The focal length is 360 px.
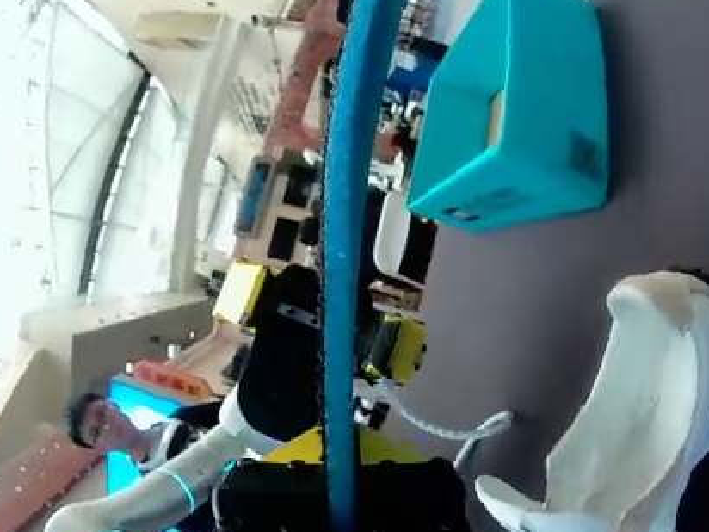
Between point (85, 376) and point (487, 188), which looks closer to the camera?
point (487, 188)

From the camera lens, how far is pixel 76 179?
5338 mm

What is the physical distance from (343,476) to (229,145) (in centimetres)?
789.4

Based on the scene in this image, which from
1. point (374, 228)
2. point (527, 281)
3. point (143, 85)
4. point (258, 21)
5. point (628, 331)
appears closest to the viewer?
point (628, 331)

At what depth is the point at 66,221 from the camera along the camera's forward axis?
5267mm

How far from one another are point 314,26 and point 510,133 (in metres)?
6.674

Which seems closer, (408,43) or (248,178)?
(408,43)

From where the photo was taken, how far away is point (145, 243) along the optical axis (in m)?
6.755

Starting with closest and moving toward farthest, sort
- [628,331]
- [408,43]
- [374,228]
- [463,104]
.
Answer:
1. [628,331]
2. [463,104]
3. [374,228]
4. [408,43]

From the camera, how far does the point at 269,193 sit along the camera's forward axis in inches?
267.87

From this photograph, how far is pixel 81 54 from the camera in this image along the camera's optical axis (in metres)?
4.480

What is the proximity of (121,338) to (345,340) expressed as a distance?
714.3cm

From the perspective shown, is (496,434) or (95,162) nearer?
(496,434)

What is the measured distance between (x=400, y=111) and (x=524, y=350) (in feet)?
15.718

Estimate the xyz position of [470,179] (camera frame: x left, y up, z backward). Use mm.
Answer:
(-131, 99, -388)

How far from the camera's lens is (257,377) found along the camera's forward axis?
0.217 m

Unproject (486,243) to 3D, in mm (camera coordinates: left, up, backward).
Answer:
(-228, 41, -600)

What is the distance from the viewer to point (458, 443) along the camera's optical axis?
19.13 inches

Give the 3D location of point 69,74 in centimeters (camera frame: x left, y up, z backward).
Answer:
(511.4, 364.1, -438.0)

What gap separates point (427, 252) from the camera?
1877 mm

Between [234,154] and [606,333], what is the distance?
25.412ft

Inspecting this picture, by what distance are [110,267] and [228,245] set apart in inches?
106.68

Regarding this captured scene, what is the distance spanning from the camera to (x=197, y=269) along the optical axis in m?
7.383
